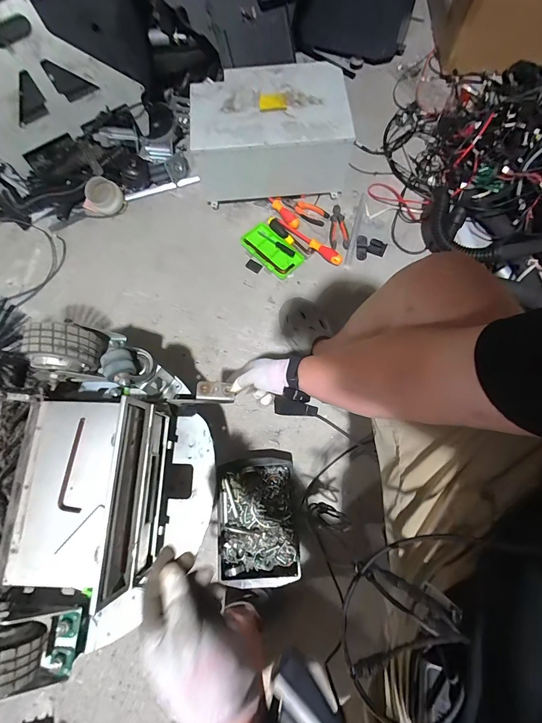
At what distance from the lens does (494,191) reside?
98.6cm

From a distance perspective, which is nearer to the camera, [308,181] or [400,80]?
[308,181]

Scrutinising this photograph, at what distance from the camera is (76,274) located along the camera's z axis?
1.043 metres

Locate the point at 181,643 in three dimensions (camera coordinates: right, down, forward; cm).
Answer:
(-7.3, 22.9, 27.8)

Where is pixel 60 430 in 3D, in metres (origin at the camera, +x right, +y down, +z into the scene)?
(-0.339, 0.111, 0.549)

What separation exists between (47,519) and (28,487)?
61 millimetres

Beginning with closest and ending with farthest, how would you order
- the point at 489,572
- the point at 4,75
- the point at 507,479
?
the point at 489,572 < the point at 507,479 < the point at 4,75

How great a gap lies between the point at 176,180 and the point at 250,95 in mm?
324

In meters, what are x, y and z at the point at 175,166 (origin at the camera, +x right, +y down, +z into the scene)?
(-0.298, -0.612, 1.069)

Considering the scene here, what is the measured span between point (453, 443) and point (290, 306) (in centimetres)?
60.6

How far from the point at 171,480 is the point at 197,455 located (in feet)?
0.844

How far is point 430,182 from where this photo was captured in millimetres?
1069

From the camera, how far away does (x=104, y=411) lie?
559mm

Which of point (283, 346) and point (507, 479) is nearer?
point (507, 479)

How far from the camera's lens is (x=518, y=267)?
36.45 inches

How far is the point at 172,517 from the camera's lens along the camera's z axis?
0.638 meters

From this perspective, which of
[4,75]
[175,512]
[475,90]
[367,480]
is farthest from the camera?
[475,90]

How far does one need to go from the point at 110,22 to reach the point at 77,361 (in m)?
0.983

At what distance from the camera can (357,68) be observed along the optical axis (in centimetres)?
120.9

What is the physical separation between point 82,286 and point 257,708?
1062 mm

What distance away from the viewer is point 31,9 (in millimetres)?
852

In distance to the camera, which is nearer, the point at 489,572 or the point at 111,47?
the point at 489,572

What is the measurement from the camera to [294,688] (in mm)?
284
